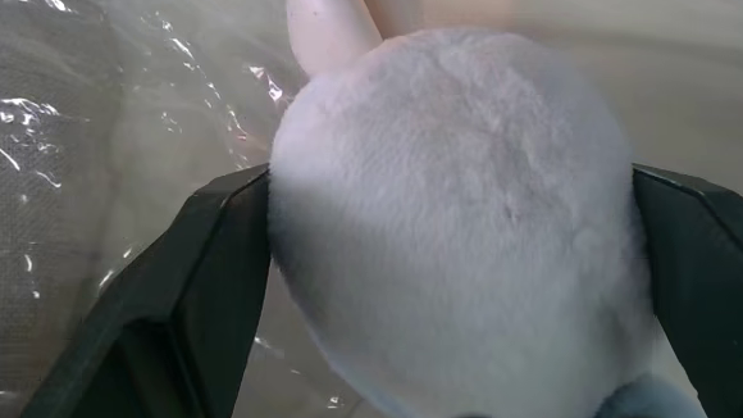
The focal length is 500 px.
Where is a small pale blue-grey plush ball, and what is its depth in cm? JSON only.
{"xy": [456, 235], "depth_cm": 7.4}
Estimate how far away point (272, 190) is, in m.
0.09
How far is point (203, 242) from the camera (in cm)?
6.7
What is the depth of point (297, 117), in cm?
8.9
